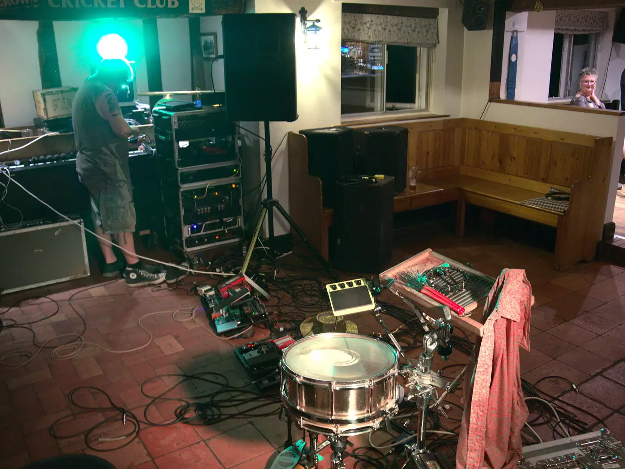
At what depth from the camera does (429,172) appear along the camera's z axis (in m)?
6.36

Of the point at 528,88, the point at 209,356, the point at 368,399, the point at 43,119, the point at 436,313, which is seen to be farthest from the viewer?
the point at 528,88

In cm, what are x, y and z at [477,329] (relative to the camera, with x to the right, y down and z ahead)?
(66, 38, 231)

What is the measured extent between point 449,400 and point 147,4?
356 centimetres

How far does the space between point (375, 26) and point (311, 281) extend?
268cm

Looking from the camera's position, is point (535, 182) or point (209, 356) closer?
point (209, 356)

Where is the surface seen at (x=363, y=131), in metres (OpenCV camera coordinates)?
(0.47, -0.95, 5.38)

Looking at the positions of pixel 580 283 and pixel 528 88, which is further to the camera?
pixel 528 88

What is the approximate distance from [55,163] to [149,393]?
8.08ft

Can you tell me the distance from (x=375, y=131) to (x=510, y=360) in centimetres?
345

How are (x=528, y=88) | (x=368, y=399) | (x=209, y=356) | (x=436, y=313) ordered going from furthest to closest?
(x=528, y=88)
(x=209, y=356)
(x=436, y=313)
(x=368, y=399)

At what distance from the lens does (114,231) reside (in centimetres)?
486

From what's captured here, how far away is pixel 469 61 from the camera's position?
21.0 feet

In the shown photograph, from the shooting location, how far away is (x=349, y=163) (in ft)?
17.1

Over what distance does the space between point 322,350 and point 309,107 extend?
3464 millimetres

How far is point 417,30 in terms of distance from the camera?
606 cm

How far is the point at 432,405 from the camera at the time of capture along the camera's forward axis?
8.66ft

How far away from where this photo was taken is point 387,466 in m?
2.80

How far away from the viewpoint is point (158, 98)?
6.36m

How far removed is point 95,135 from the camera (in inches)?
183

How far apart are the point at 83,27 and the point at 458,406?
496 cm

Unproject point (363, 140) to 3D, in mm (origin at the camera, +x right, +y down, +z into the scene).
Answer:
(466, -865, 5349)
